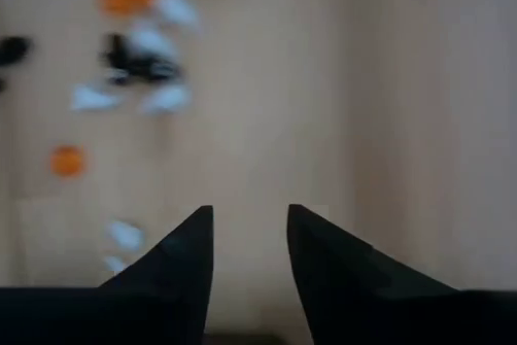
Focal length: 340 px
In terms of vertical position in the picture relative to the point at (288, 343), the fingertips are further up.
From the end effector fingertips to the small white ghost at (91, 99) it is 169 millimeters.
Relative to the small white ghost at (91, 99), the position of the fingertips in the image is lower.
